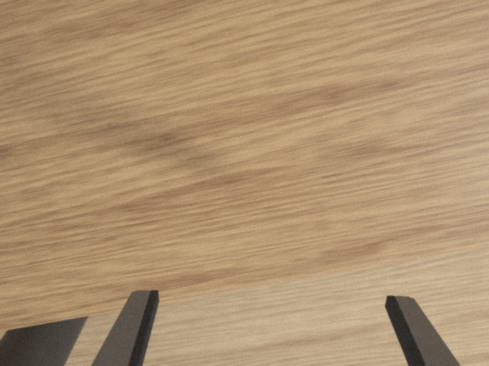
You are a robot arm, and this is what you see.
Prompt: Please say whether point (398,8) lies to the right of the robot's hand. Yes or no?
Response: yes

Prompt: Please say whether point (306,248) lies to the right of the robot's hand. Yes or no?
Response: yes

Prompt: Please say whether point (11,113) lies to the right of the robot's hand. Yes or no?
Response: no

